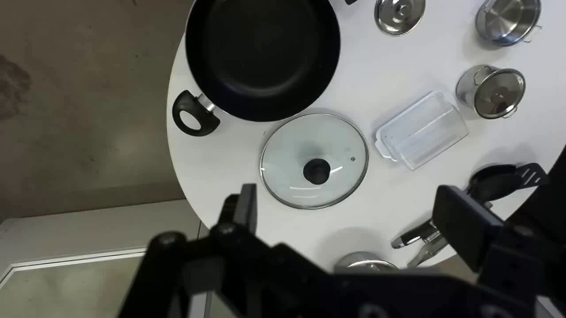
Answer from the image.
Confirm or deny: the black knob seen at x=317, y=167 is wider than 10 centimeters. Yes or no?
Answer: No
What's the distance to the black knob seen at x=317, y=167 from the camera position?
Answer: The depth is 69.3 centimeters.
